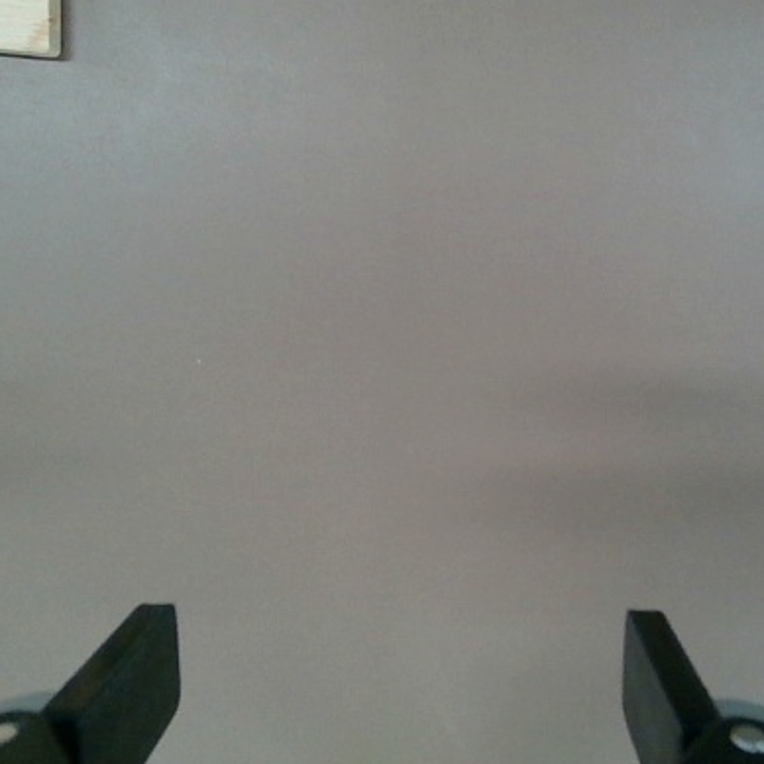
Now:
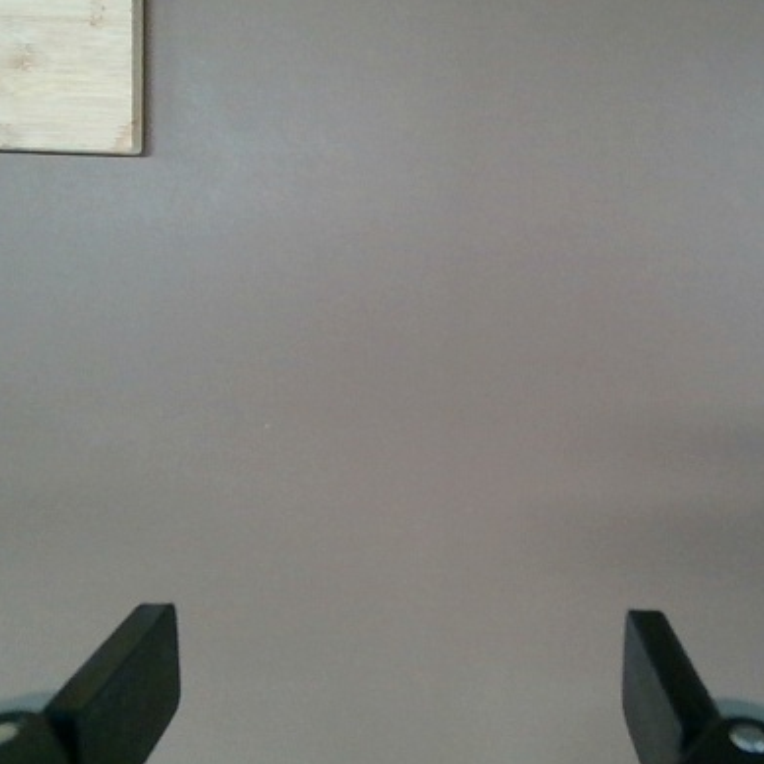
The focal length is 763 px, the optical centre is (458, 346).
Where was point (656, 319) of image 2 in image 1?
[608, 260]
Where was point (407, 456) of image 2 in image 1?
[347, 395]
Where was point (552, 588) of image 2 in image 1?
[492, 530]
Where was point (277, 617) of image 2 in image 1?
[207, 560]
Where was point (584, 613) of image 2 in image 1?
[523, 555]
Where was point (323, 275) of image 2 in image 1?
[261, 202]
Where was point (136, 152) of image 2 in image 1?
[54, 54]
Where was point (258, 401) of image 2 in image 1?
[189, 334]
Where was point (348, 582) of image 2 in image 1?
[283, 523]
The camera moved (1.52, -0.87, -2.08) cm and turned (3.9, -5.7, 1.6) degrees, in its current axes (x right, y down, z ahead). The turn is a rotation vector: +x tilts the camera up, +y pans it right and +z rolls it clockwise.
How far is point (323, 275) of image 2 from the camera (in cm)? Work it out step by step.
In image 1: (261, 202)
Lens distortion: small
Corrected for the turn = (261, 202) rotated by (-3.9, 5.7, -1.6) degrees = (339, 262)
Parallax in x = 339 - 323 = 16 px
Pixels from centre = 339 - 458 = -119 px
Depth = (focal length · move right - pixels from centre · move ahead) / parallax = (763 · 1.52 - (-119) · (-2.08)) / 16 = (1159.76 - 247.52) / 16 = 912.24 / 16 = 57.0 cm
